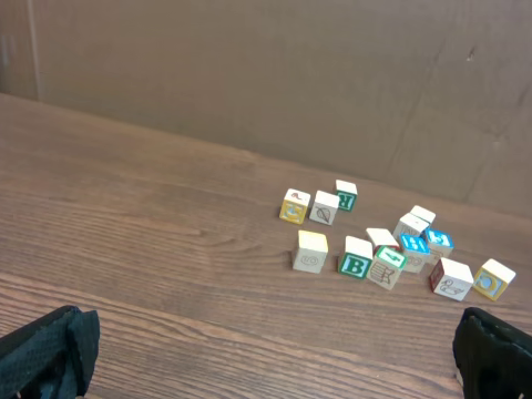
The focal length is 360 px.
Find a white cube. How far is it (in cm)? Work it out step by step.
Position in the image: (450, 277)
Edges: (445, 296), (457, 262)
Apparent size = √((457 - 445)² + (296 - 262)²) = 36 px
True size ≈ 4.0 cm
Depth = focal length × true size / apparent size = 360 × 4.0 / 36 = 40.0 cm
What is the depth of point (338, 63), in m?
0.555
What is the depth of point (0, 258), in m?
0.312
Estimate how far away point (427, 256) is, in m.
0.404
